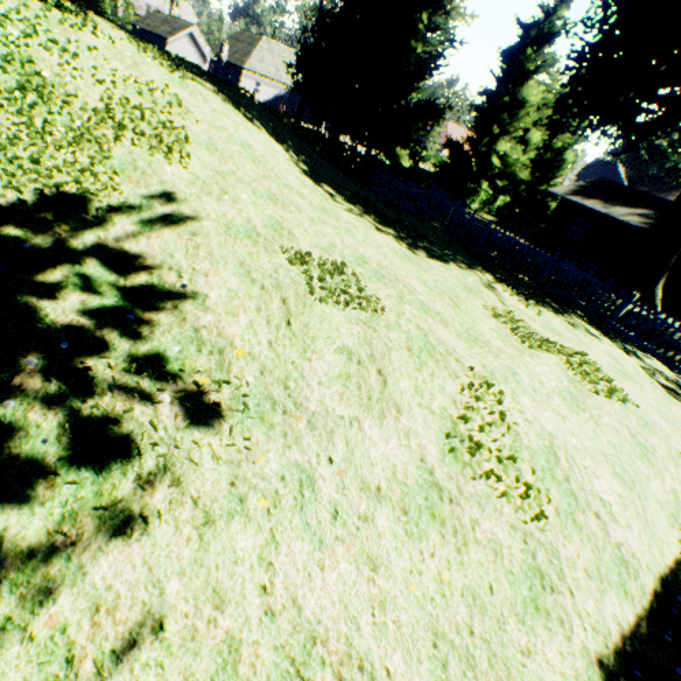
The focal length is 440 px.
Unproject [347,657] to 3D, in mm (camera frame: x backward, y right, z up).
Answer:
(-3405, 43, -2445)

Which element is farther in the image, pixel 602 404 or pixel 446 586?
pixel 602 404

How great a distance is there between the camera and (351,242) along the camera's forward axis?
800 centimetres

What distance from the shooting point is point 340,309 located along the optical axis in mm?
5507

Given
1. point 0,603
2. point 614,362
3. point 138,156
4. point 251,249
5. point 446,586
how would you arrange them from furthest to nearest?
point 614,362
point 138,156
point 251,249
point 446,586
point 0,603

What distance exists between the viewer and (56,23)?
24.7 ft

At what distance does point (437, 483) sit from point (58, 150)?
238 inches

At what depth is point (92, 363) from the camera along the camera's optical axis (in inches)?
146

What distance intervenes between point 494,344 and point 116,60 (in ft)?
28.4

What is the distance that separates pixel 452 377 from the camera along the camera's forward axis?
5.71m

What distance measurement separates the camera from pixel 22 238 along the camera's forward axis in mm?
4385

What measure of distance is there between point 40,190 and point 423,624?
6.04 metres

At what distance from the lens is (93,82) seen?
6.93 m

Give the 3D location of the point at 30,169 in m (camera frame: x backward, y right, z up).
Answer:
(-4.94, -3.65, 2.01)

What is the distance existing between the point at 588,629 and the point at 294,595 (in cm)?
344

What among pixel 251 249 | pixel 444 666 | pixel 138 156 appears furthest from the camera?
pixel 138 156

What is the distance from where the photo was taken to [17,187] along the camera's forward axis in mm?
4696

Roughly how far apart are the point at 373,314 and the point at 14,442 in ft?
13.3

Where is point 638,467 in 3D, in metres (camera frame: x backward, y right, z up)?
(-6.96, 4.54, -1.94)

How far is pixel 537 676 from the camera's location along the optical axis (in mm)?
4228

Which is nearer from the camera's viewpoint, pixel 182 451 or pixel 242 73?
pixel 182 451

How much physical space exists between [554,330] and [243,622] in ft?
30.4

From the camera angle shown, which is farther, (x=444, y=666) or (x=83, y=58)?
(x=83, y=58)
